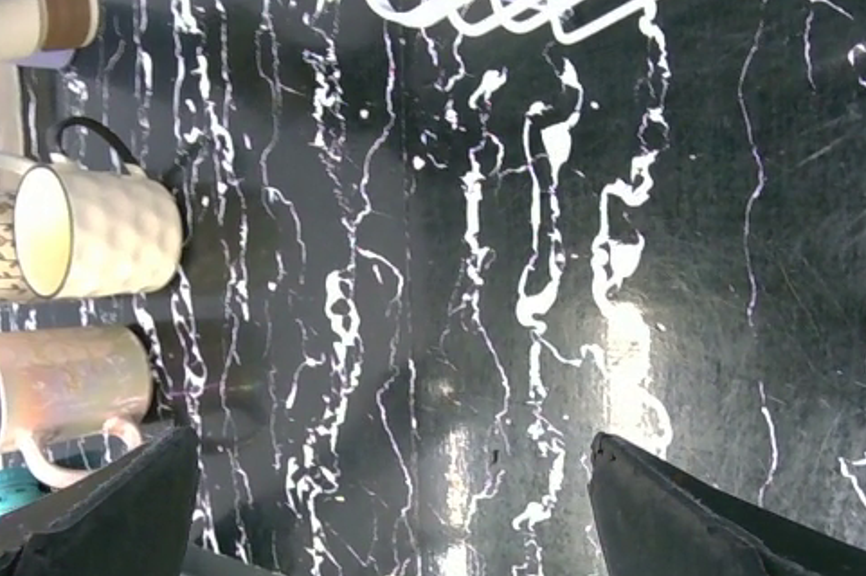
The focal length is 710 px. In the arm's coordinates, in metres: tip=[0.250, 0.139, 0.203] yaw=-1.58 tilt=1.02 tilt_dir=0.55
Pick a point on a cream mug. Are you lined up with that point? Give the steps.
Cream mug: pixel (36, 387)
Spot straight below the gripper: (692, 380)
Offset right in the image ≈ -0.405 m
Offset up in the image ≈ -0.021 m
Image right, in the arm's axes = (cos(yaw), sin(yaw)) = (cos(-1.58), sin(-1.58)) = (-0.009, -1.000)
Image up, in the arm's axes = (-sin(yaw), cos(yaw)) = (1.000, -0.009)
Move = offset right × image right + offset up × image up = -0.405 × (-0.009, -1.000) + (-0.021) × (1.000, -0.009) = (-0.017, 0.405) m
New position = tip + move = (0.250, 0.139) + (-0.017, 0.405) = (0.233, 0.544) m
Length of the move = √((-0.017)² + 0.405²) = 0.405 m
Lined up (within 0.02 m)? 0.405 ≥ 0.02, so no
